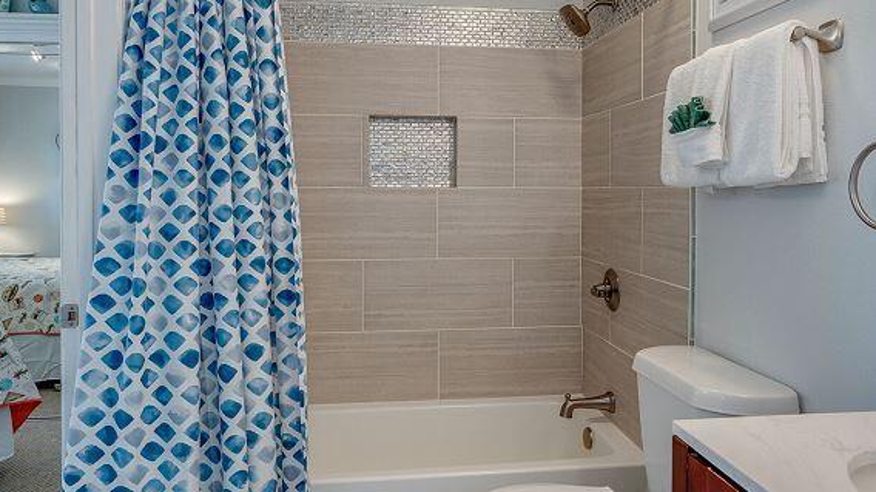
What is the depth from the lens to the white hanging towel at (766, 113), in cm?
140.8
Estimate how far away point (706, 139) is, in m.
1.66
